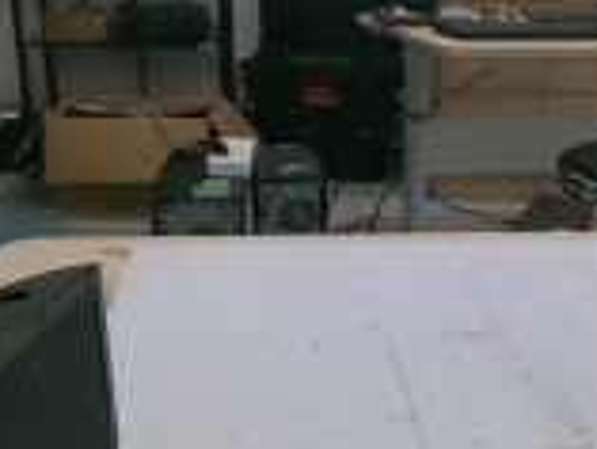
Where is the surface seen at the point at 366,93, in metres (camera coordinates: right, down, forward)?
(0.238, -0.445, 2.839)

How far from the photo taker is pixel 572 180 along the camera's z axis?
130.2cm

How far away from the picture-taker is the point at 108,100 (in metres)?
2.935

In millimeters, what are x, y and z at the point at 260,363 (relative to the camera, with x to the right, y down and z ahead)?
(-16, 59, 352)

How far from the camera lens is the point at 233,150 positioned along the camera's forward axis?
1793mm

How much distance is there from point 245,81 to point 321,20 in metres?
0.352

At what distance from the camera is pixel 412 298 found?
0.419 metres

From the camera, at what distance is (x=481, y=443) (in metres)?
0.293

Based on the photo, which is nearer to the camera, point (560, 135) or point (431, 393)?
point (431, 393)

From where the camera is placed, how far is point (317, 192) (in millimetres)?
1779

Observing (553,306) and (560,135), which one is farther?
(560,135)

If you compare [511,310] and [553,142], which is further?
[553,142]

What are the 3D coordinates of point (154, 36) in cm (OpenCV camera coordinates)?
(-52.1, -68.5, 311.4)

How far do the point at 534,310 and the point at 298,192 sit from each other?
54.54 inches

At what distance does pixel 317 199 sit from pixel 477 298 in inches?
53.87

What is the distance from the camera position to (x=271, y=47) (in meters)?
3.008

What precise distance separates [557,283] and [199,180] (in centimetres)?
126.8

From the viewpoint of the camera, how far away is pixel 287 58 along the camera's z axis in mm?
2920

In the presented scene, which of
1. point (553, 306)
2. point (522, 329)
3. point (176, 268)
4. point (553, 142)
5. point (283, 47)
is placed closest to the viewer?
point (522, 329)

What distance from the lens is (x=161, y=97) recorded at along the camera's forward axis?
306.9 centimetres

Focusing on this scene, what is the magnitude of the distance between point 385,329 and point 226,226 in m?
1.222

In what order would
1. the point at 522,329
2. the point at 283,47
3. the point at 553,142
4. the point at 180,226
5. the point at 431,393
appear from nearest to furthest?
the point at 431,393
the point at 522,329
the point at 180,226
the point at 553,142
the point at 283,47

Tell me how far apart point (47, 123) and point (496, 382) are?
2411 millimetres
